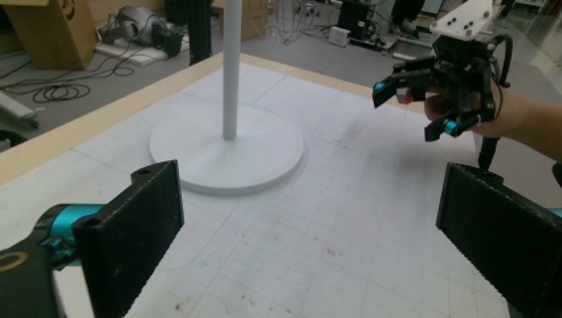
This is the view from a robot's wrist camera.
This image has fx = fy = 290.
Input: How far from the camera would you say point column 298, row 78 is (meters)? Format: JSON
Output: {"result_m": 0.61}
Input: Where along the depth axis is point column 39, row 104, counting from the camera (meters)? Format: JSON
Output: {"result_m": 1.56}
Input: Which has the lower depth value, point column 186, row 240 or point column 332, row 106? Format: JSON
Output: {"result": "point column 186, row 240"}
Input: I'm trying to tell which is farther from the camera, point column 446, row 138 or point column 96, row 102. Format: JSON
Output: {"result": "point column 96, row 102"}
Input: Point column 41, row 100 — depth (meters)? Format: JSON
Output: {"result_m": 1.59}
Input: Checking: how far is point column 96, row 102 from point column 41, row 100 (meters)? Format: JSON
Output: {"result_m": 0.28}
